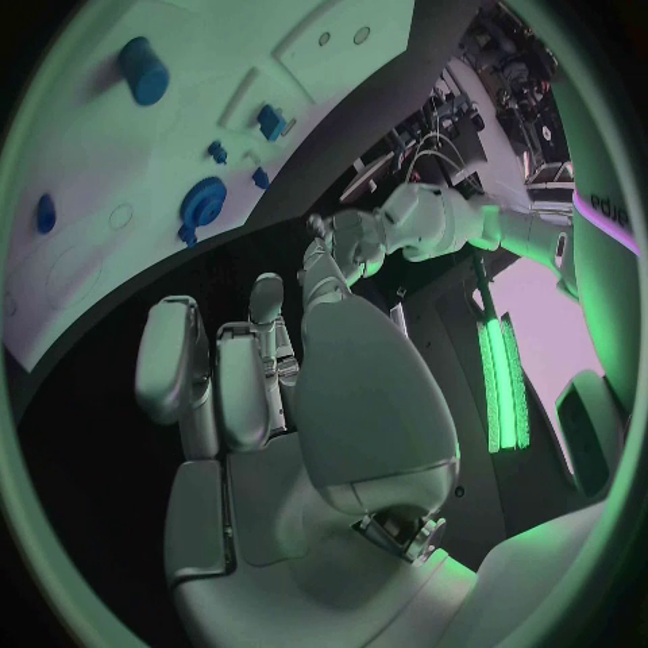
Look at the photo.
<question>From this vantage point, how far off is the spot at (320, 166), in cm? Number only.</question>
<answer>39.0</answer>
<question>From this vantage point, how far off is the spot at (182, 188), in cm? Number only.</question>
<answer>13.5</answer>
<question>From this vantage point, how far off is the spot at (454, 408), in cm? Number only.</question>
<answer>127.8</answer>
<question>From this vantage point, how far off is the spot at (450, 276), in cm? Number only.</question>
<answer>232.9</answer>
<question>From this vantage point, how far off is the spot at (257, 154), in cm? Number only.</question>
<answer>18.8</answer>
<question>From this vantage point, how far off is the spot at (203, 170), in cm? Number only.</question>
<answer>14.1</answer>
